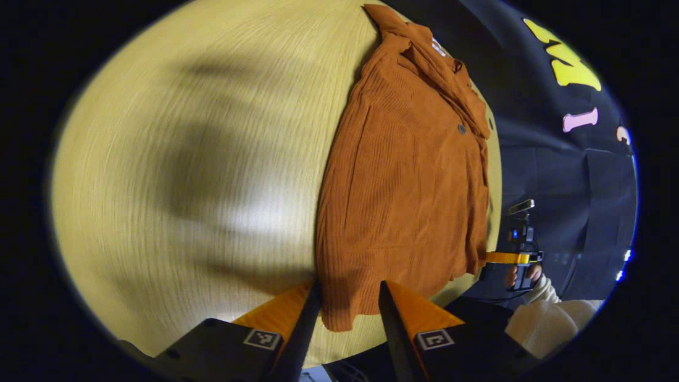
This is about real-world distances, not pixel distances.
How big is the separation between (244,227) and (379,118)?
152 mm

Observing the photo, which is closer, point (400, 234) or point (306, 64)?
point (306, 64)

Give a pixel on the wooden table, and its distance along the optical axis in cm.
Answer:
(194, 164), 9.6 cm

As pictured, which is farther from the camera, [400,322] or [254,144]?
[254,144]

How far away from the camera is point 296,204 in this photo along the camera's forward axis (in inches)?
5.32

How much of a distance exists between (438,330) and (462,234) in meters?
0.283

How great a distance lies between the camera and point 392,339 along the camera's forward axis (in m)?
0.076

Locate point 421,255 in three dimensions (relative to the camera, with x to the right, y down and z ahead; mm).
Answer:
(98, 88, 211)

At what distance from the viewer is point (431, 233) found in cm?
22.4

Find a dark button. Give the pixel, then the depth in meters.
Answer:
[462,128], 0.291 meters

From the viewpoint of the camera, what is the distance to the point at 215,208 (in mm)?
104

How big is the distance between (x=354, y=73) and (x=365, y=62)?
0.035 m

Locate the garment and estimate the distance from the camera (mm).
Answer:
[404, 182], 186 mm

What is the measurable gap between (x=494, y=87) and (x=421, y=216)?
2.187 feet

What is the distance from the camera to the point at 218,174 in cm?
10.5

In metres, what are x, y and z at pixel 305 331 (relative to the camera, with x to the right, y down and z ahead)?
(-0.020, 0.085, 0.080)

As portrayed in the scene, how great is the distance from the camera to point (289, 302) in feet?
0.329

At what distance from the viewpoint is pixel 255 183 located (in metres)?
0.120

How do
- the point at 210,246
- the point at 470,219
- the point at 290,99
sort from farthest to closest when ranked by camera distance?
the point at 470,219 > the point at 290,99 > the point at 210,246

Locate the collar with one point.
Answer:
[420,38]

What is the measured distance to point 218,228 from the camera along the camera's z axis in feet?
0.341
